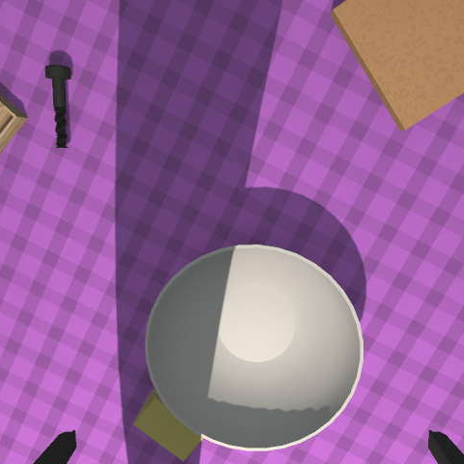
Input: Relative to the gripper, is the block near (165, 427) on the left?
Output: yep
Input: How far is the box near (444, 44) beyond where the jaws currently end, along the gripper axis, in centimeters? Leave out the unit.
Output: 33.3
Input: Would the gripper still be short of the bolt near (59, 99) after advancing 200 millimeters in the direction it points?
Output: yep
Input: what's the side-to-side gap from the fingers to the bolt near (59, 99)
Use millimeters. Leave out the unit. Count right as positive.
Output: -182
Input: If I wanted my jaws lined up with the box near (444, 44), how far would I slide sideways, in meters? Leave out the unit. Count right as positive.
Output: 0.170
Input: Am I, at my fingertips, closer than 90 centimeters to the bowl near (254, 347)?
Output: yep
